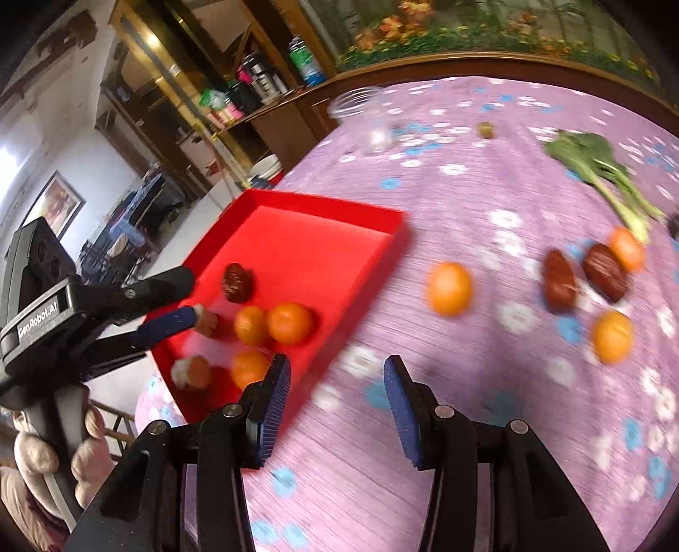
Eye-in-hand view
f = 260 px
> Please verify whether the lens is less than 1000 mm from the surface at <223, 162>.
No.
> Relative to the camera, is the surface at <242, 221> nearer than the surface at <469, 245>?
No.
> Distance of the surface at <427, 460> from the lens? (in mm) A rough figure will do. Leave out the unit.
60
